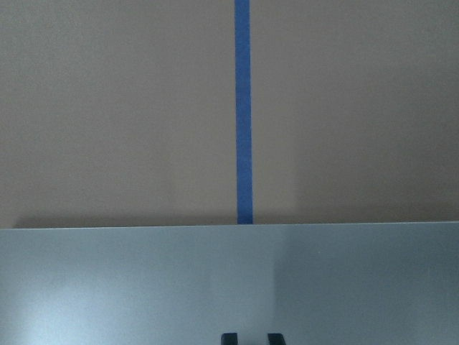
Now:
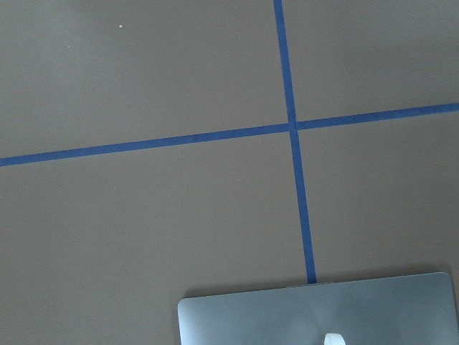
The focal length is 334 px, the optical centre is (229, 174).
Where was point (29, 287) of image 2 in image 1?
out of view
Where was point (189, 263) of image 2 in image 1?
[29, 170]
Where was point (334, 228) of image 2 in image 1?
[294, 131]
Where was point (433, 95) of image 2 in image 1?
out of view
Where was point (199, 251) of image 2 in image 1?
[48, 151]
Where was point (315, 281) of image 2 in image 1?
[250, 221]
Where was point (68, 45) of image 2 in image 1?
out of view
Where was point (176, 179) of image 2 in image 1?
[26, 22]
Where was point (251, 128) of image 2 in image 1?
out of view
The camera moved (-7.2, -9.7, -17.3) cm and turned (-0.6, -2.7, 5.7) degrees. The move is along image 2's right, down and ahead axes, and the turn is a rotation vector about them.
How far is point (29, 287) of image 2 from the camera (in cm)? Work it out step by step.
In image 1: out of view, so can't triangulate
Depth by eye ≈ 40.6 cm
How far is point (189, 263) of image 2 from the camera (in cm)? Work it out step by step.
In image 1: (29, 170)
Lens distortion: small
Corrected for the turn = (29, 170) rotated by (0.6, 2.7, -5.7) degrees = (50, 185)
Disparity in x = 50 - 189 = -139 px
Pixels from centre = 50 - 229 = -179 px
Depth = (focal length · move right - pixels from centre · move ahead) / disparity = (334 · (-7.2) - (-179) · (-17.3)) / (-139) = (-2404.8 - 3096.7) / (-139) = -5501.5 / (-139) = 39.6 cm
